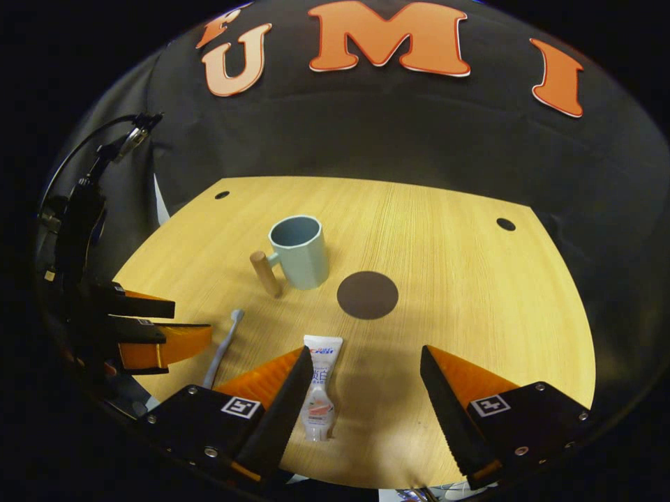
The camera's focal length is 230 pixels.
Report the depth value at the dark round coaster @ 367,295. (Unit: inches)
approximately 12.3 in
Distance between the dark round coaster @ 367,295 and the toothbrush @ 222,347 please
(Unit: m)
approximately 0.217 m
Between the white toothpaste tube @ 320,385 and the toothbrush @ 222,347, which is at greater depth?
the toothbrush
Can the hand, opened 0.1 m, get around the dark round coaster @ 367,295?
yes
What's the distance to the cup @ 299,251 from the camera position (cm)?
approximately 26.0 cm
